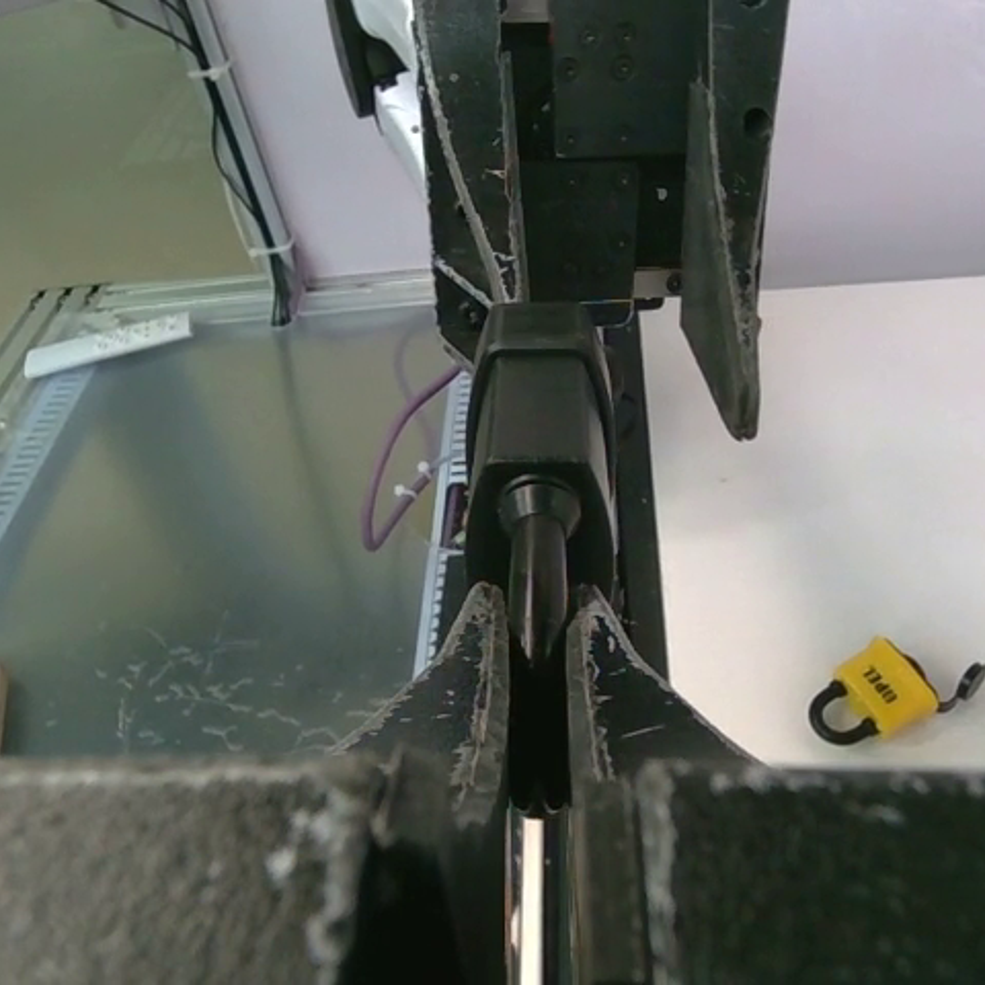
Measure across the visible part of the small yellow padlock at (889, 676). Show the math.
Physical size ≈ 4.9 cm
Opposite edges: (874, 639), (910, 724)
Size in pixels = √((910 - 874)² + (724 - 639)²) = 92 px
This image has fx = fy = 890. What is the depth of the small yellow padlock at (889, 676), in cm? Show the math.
Distance from the camera = focal length × physical size / size in pixels = 890 × 4.9 / 92 = 47.4 cm
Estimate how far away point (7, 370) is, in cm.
81.5
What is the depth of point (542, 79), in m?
0.24
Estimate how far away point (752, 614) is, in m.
0.55
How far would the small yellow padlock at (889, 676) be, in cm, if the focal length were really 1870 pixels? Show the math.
Distance from the camera = focal length × physical size / size in pixels = 1870 × 4.9 / 92 = 99.6 cm
